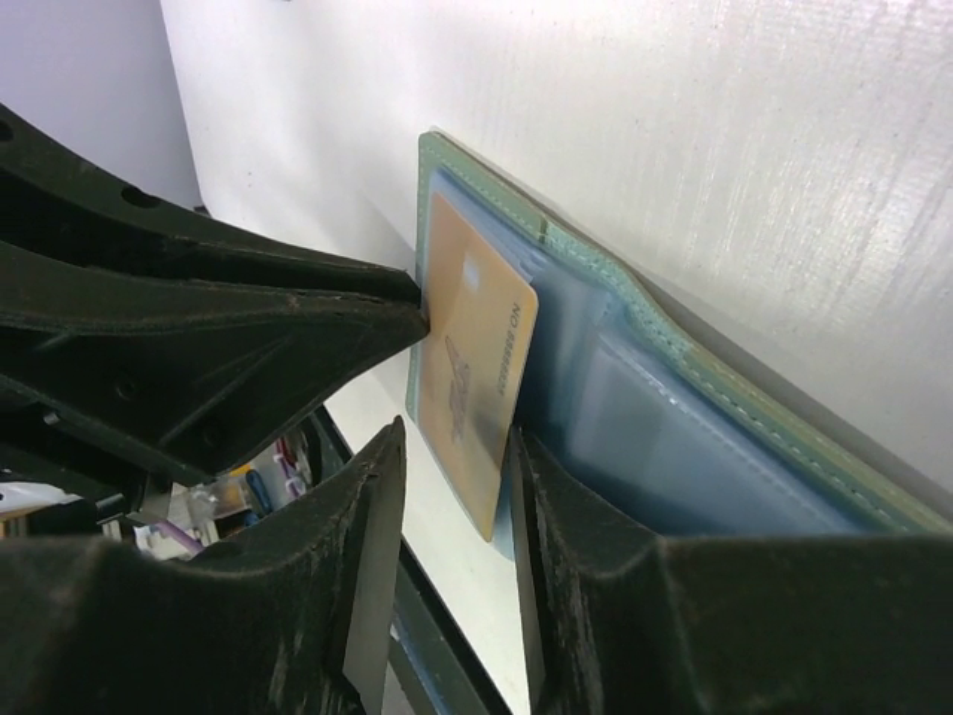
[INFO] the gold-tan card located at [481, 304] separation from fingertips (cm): 3.5
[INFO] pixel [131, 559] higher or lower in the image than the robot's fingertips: lower
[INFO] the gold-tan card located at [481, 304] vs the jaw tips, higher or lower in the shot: higher
